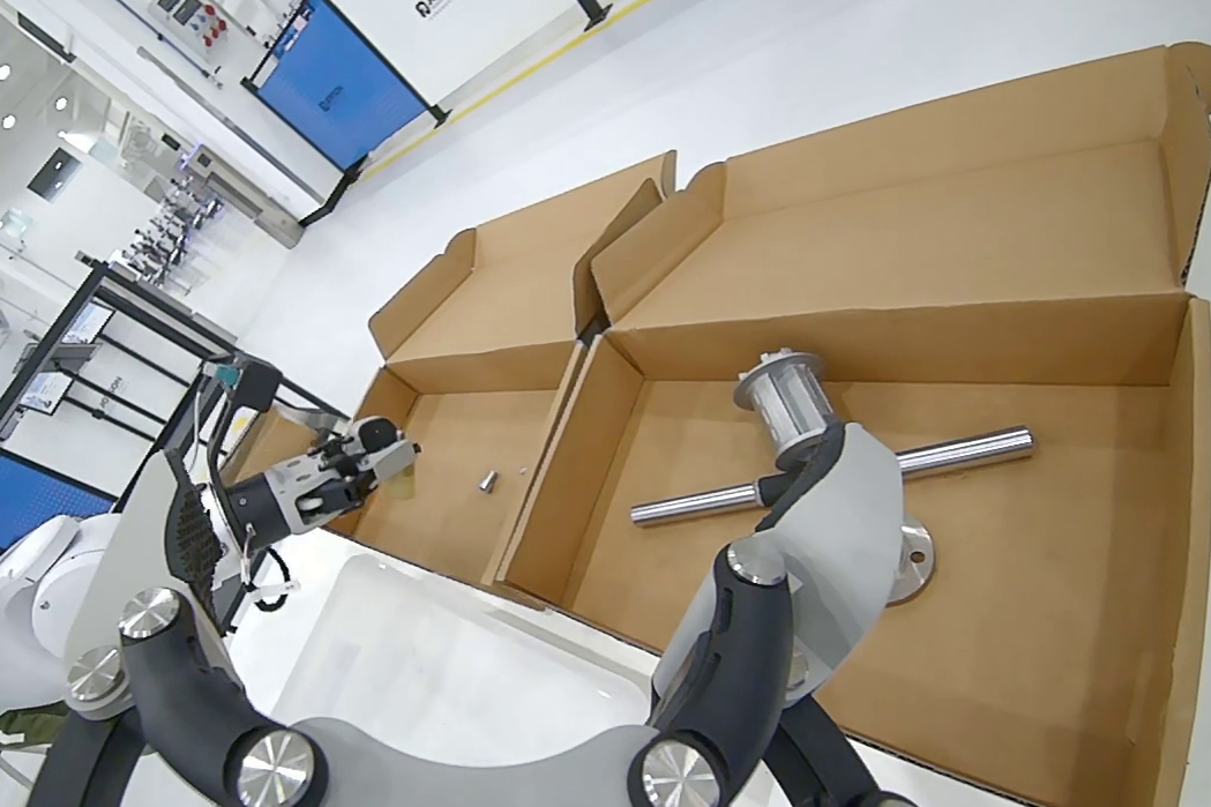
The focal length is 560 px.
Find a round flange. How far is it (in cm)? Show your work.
Location: (916, 567)
Endpoints: (909, 598), (922, 524)
Apparent span = √((922 - 909)² + (598 - 524)²) = 75 px
Physical span ≈ 4.0 cm
Depth = focal length × physical span / apparent span = 560 × 4.0 / 75 = 29.9 cm
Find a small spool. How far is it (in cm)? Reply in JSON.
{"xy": [783, 389], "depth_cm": 34.5}
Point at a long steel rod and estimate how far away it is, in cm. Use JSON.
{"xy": [1008, 443], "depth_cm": 28.1}
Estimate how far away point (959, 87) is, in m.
1.23
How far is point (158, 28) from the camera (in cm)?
288.4
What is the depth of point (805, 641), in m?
0.08
